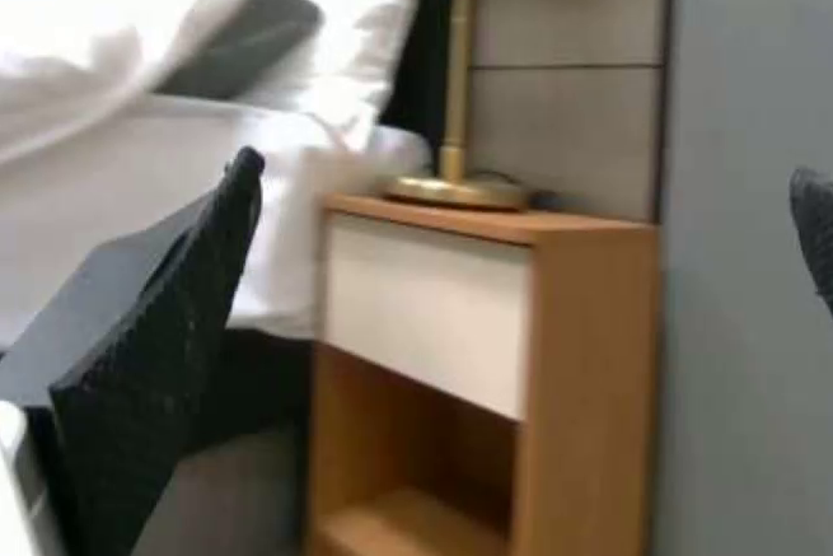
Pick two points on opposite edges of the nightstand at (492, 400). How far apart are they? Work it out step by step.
Physical size ≈ 49.0 cm
Opposite edges: (314, 391), (653, 409)
Size in the image = √((653 - 314)² + (409 - 391)²) = 339 px
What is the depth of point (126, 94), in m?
0.637
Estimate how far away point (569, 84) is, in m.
1.017
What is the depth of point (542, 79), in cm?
104.5
